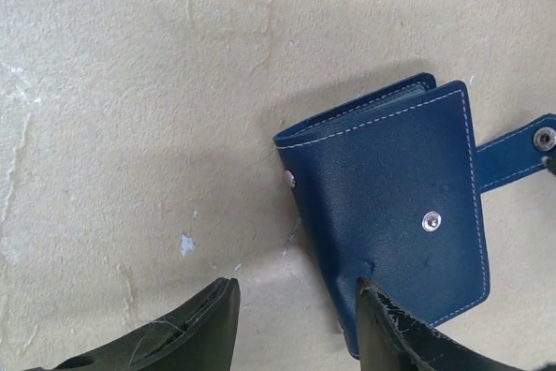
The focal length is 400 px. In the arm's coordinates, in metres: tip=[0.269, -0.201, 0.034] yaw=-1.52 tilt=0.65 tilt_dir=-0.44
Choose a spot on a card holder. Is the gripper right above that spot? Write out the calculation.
Card holder: pixel (391, 173)
Spot straight below the gripper: (278, 264)
Gap right in the image ≈ 0.040 m
Gap up in the image ≈ 0.039 m
Image right, in the arm's axes = (cos(yaw), sin(yaw)) = (cos(-1.52), sin(-1.52)) = (0.051, -0.999)
Image up, in the arm's axes = (-sin(yaw), cos(yaw)) = (0.999, 0.051)
Move = gap right × image right + gap up × image up = 0.040 × (0.051, -0.999) + 0.039 × (0.999, 0.051) = (0.041, -0.038) m
New position = tip + move = (0.269, -0.201) + (0.041, -0.038) = (0.310, -0.239) m
Distance to move = √(0.041² + (-0.038)²) = 0.056 m
Lined up (within 0.02 m)? 0.056 ≥ 0.02, so no
